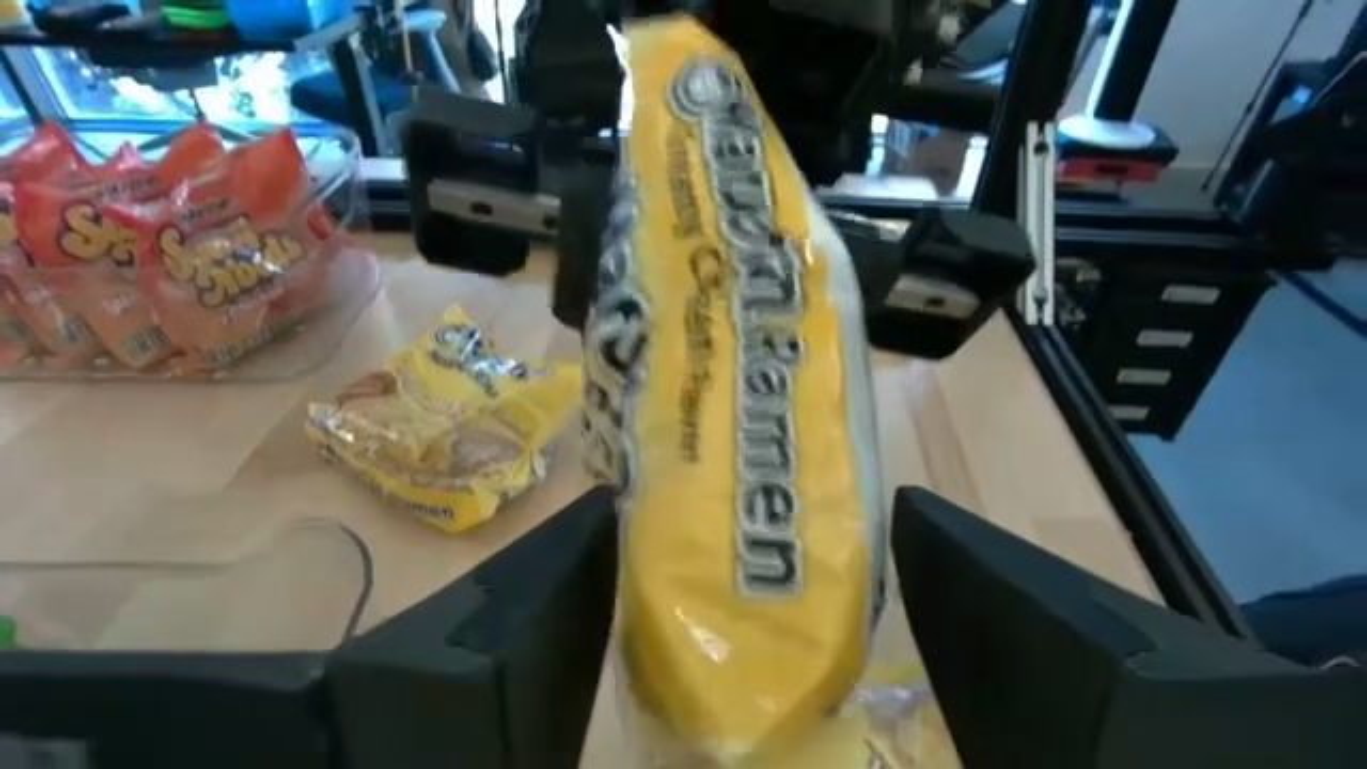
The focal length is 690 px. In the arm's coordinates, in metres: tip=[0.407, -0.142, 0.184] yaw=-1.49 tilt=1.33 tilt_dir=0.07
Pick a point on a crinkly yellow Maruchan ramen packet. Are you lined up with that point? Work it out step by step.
Crinkly yellow Maruchan ramen packet: at (729, 398)
Where the gripper would land, going straight down: (753, 512)
Gap right in the picture ≈ -0.006 m
Gap up in the picture ≈ -0.004 m
Picture right, in the arm's axes = (cos(yaw), sin(yaw)) = (cos(-1.49), sin(-1.49)) = (0.081, -0.997)
Picture up, in the arm's axes = (-sin(yaw), cos(yaw)) = (0.997, 0.081)
Move = gap right × picture right + gap up × picture up = -0.006 × (0.081, -0.997) + (-0.004) × (0.997, 0.081) = (-0.004, 0.006) m
New position = tip + move = (0.407, -0.142) + (-0.004, 0.006) = (0.403, -0.136) m
Distance to move = √((-0.004)² + 0.006²) = 0.007 m
Lined up (within 0.02 m)? 0.007 < 0.02, so yes
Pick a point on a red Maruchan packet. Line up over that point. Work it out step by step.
Red Maruchan packet: at (236, 253)
Where the gripper would land, going straight down: (753, 512)
Gap right in the picture ≈ -0.286 m
Gap up in the picture ≈ 0.315 m
Picture right, in the arm's axes = (cos(yaw), sin(yaw)) = (cos(-1.49), sin(-1.49)) = (0.081, -0.997)
Picture up, in the arm's axes = (-sin(yaw), cos(yaw)) = (0.997, 0.081)
Move = gap right × picture right + gap up × picture up = -0.286 × (0.081, -0.997) + 0.315 × (0.997, 0.081) = (0.291, 0.311) m
New position = tip + move = (0.407, -0.142) + (0.291, 0.311) = (0.698, 0.169) m
Distance to move = √(0.291² + 0.311²) = 0.426 m
Lined up before the move (within 0.02 m)? 0.426 ≥ 0.02, so no
